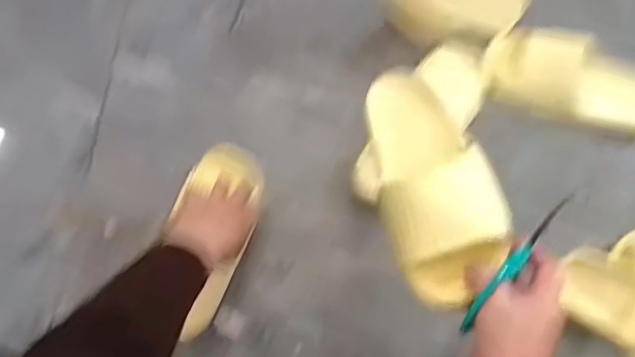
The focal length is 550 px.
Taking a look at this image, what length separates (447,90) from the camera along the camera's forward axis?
2.521 feet

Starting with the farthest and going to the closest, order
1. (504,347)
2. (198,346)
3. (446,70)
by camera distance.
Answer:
(446,70) → (198,346) → (504,347)

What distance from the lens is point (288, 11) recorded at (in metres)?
0.793

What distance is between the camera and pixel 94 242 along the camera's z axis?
2.351 ft

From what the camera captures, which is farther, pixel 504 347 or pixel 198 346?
pixel 198 346

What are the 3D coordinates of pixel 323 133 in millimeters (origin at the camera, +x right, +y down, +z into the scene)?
(9, -65, 782)

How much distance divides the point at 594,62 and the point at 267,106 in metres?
0.487

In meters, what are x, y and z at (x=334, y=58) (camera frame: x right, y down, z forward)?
(0.024, -0.173, 0.790)

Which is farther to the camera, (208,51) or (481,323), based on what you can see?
(208,51)

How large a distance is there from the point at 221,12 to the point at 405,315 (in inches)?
19.41

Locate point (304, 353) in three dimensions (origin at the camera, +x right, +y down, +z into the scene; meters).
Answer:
(-0.016, 0.224, 0.699)

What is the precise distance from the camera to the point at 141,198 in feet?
2.452

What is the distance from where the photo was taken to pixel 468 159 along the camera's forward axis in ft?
1.453

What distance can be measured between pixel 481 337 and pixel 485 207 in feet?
0.334

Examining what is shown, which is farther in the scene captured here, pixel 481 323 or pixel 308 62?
pixel 308 62

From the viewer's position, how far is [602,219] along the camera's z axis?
29.43 inches

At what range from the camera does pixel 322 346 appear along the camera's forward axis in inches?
27.59

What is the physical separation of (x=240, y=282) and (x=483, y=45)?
1.542ft

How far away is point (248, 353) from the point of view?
0.696 metres

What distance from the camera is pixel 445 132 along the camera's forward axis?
1.583ft

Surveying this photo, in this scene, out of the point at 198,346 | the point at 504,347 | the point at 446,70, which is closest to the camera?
the point at 504,347

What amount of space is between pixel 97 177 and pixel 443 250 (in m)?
0.501

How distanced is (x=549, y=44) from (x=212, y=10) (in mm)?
472
